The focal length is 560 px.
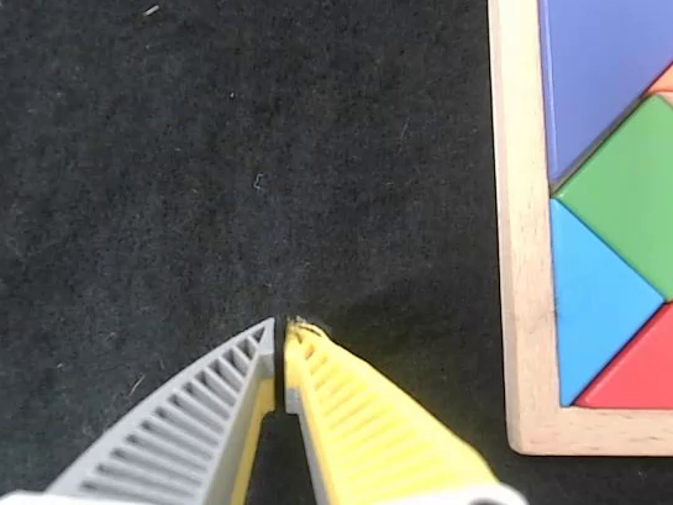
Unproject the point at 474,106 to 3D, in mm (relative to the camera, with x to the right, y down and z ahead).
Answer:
(34, -36, 140)

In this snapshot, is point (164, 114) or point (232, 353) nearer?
point (232, 353)

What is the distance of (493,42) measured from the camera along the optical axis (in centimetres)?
14.0

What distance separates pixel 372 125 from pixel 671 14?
0.074m

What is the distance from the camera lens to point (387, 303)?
0.135m

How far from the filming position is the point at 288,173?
0.453ft

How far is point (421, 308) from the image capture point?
135mm

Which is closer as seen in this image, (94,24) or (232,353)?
(232,353)

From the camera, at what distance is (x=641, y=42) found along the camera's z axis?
135mm

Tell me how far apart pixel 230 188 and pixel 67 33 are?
0.194 ft

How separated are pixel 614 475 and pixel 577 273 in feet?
0.154

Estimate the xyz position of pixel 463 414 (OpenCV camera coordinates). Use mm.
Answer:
(29, 37, 133)

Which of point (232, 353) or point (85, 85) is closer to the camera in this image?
point (232, 353)

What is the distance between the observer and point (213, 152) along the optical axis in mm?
138

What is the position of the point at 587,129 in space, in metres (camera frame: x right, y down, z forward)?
(0.058, -0.028, 0.132)

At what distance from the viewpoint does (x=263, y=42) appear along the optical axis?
0.142 meters

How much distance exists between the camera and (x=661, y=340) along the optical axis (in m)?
0.128

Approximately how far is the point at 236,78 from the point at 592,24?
86 millimetres

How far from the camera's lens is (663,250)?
0.129 meters

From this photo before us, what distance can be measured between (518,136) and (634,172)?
2.7 centimetres

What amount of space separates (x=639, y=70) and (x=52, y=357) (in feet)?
0.505
